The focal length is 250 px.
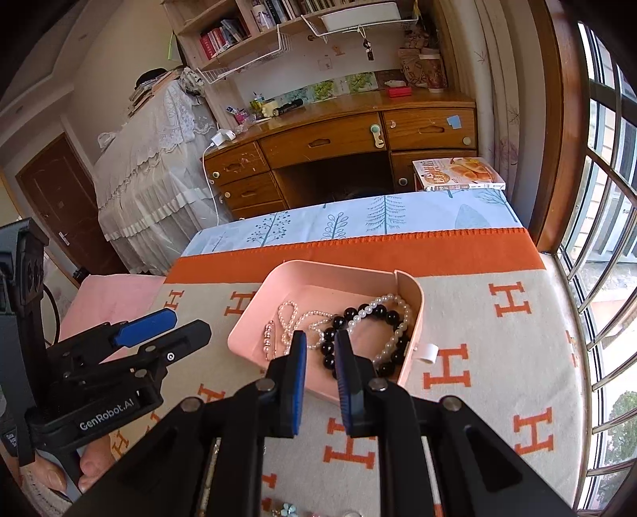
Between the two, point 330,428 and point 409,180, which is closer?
point 330,428

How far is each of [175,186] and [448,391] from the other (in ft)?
4.303

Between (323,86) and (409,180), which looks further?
(323,86)

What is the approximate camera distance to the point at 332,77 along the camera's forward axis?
3.245 feet

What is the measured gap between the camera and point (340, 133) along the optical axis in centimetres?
77.1

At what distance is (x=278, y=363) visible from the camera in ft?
0.308

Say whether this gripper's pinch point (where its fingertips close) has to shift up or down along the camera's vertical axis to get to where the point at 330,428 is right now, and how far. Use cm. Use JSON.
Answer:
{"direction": "down", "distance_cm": 10.5}

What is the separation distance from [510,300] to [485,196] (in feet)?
0.685

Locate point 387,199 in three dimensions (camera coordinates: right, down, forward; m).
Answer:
(0.116, -0.127, 0.391)

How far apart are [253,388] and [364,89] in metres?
1.406

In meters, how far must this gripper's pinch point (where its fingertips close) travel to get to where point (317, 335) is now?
0.135

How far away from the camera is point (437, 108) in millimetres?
590

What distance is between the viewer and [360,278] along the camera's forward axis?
256 mm

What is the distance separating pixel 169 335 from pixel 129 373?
0.045 meters

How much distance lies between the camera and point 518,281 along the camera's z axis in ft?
0.703

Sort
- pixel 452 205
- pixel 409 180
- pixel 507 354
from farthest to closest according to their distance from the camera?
pixel 409 180
pixel 452 205
pixel 507 354

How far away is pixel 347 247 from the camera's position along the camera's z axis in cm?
34.1

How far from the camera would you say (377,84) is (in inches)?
37.91

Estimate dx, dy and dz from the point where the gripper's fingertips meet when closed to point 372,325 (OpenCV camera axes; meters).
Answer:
(0.055, 0.018, 0.119)

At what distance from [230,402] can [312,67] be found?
4.776 feet

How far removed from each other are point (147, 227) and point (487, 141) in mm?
1857

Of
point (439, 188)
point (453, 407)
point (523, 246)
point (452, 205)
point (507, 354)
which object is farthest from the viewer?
point (439, 188)

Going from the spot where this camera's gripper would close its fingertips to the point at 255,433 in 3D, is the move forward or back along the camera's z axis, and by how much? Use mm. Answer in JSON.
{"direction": "back", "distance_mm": 74}

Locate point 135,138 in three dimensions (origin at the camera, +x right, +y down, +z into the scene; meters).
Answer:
(-1.135, -0.838, 1.008)

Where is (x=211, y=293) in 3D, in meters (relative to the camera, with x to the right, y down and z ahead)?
(-0.178, 0.032, 0.373)

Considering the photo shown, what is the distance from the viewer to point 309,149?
85.5 centimetres

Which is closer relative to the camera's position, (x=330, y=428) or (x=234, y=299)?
(x=330, y=428)
